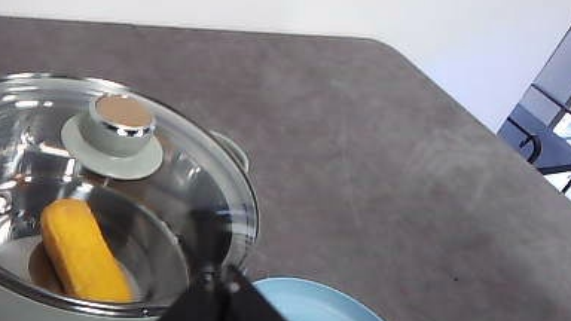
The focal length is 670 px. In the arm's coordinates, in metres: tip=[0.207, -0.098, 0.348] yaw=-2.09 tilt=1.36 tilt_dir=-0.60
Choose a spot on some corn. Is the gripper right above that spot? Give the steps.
Corn: at (84, 251)
Where the gripper would land: below the image
Gap right in the image ≈ -0.017 m
Gap up in the image ≈ 0.269 m
Image right, in the arm's axes = (cos(yaw), sin(yaw)) = (cos(-2.09), sin(-2.09)) = (-0.496, -0.868)
Image up, in the arm's axes = (-sin(yaw), cos(yaw)) = (0.868, -0.496)
Move = gap right × image right + gap up × image up = -0.017 × (-0.496, -0.868) + 0.269 × (0.868, -0.496) = (0.242, -0.119) m
Goal = tip + move = (0.207, -0.098) + (0.242, -0.119) = (0.449, -0.217) m
Distance to move = √(0.242² + (-0.119)²) = 0.270 m
Lined up (within 0.02 m)? 0.270 ≥ 0.02, so no
